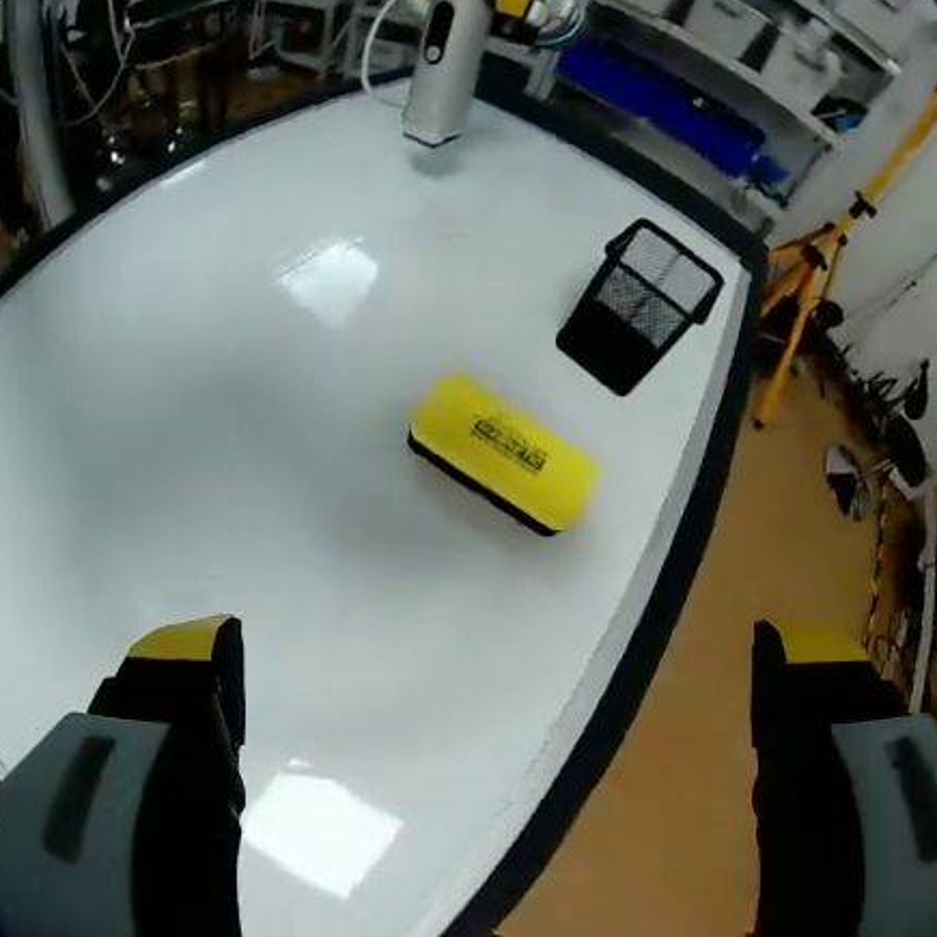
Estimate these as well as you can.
longest extent of the yellow rectangular block eraser	112 millimeters
the yellow rectangular block eraser width	54 millimeters
estimated 3D distance, the yellow rectangular block eraser at pixel [470, 431] to the small black box-shaped holder at pixel [651, 289]	143 millimeters
